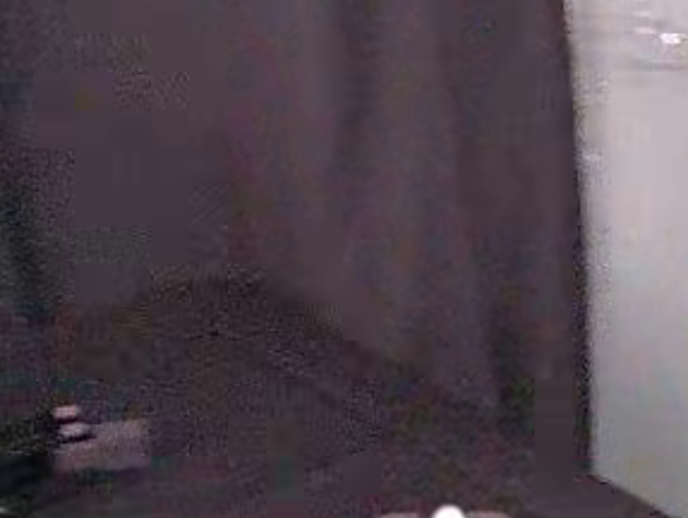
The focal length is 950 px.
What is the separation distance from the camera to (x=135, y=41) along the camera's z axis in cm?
76.1

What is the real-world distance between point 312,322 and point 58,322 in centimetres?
22.0

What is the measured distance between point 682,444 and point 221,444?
478mm

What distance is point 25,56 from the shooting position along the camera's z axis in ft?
2.388

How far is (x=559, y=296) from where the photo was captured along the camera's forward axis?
87.2 cm

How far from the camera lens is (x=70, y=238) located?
0.795m

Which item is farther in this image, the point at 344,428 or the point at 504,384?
the point at 504,384

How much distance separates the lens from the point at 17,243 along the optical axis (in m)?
0.773

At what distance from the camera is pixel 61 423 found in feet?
1.210

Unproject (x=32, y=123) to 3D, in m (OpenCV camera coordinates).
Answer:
(-0.245, -0.108, 0.747)

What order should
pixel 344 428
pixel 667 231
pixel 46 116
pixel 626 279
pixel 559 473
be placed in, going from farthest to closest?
pixel 626 279
pixel 667 231
pixel 46 116
pixel 344 428
pixel 559 473

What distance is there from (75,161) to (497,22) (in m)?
0.374

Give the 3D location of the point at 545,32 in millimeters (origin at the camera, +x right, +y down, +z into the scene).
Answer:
(173, -195, 792)

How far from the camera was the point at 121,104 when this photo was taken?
0.774 meters

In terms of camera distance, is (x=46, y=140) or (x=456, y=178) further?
(x=456, y=178)

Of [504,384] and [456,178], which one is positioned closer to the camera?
[456,178]

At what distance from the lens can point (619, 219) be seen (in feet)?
2.788

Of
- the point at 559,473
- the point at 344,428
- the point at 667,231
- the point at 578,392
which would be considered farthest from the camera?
the point at 578,392

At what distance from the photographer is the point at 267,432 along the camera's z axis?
0.601 meters

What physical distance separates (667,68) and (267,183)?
35.6 cm

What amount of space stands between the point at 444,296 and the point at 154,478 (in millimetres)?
407

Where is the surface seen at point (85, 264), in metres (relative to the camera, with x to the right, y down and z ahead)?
(-0.218, 0.004, 0.808)

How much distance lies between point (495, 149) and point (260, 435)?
1.214 ft
